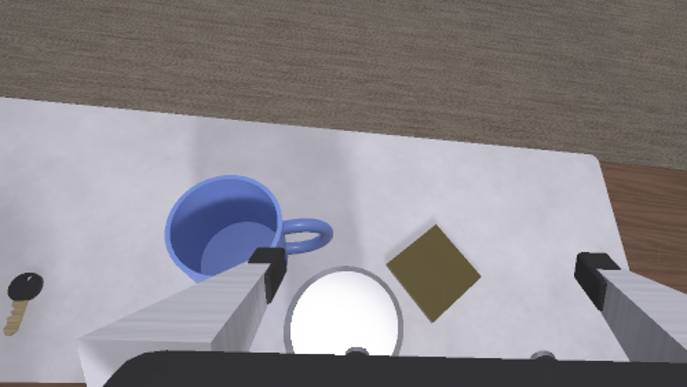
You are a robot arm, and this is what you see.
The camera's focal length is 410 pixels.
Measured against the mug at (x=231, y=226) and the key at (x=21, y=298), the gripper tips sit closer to the mug.
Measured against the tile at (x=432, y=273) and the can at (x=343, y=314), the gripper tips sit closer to the can.
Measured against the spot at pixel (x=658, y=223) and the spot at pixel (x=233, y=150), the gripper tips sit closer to the spot at pixel (x=233, y=150).
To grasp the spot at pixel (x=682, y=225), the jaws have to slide right.
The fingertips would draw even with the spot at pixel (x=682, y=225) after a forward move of 297 mm.
